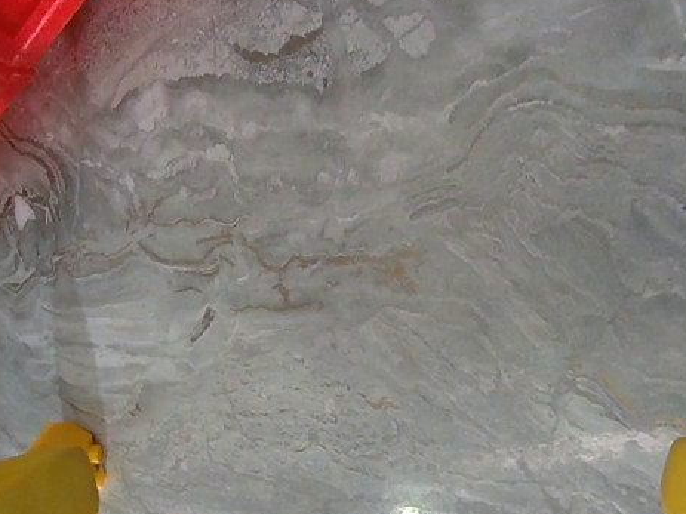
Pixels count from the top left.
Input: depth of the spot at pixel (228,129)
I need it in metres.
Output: 0.216 m from the camera.
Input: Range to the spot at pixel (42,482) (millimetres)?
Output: Around 83 mm.
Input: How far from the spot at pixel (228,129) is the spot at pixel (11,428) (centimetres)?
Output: About 30.2 cm.
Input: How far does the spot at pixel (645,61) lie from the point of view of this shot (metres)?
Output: It's 0.129 m away.
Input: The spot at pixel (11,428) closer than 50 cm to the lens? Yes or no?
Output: yes
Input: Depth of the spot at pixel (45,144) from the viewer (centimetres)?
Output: I'd say 29.7 cm.
